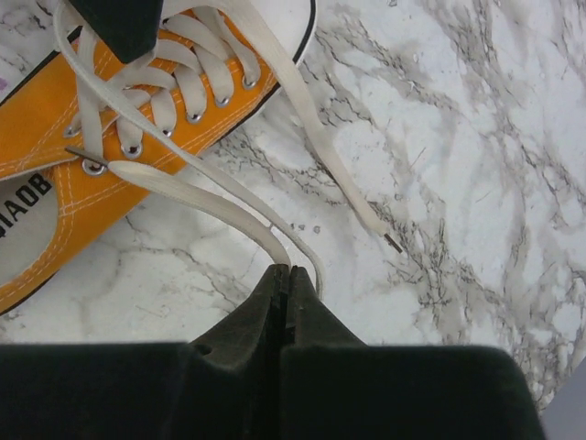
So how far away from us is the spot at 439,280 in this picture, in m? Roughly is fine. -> approximately 0.34 m
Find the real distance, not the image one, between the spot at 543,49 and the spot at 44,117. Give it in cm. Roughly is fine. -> approximately 38 cm
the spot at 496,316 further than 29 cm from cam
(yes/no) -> yes
